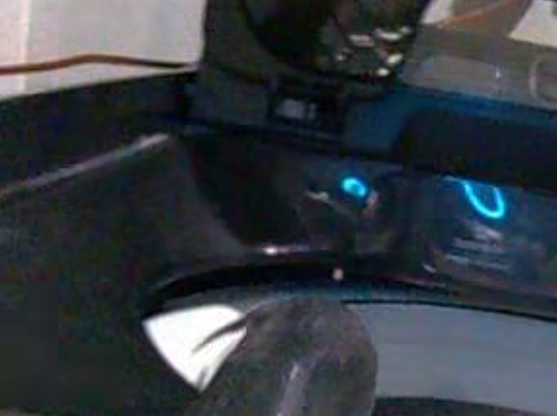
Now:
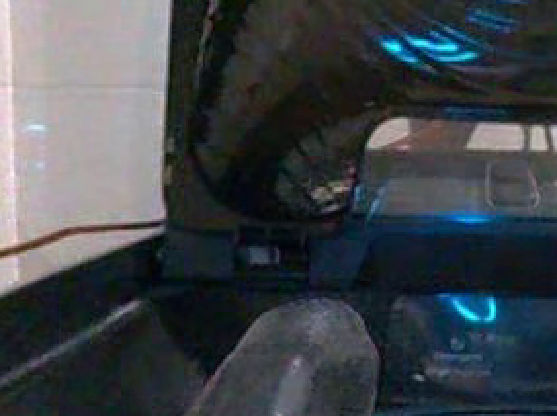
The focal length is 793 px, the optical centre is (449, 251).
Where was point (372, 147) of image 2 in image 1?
[427, 16]
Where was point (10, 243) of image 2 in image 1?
[20, 61]
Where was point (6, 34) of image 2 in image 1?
out of view
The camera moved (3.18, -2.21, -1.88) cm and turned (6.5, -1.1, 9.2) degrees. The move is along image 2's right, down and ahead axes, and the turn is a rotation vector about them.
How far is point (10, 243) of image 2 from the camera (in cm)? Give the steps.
In image 1: (20, 61)
Lens distortion: too large to triangulate
Depth ≈ 100.9 cm
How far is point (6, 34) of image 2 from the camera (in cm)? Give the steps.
In image 1: out of view, so can't triangulate
Depth ≈ 99.3 cm
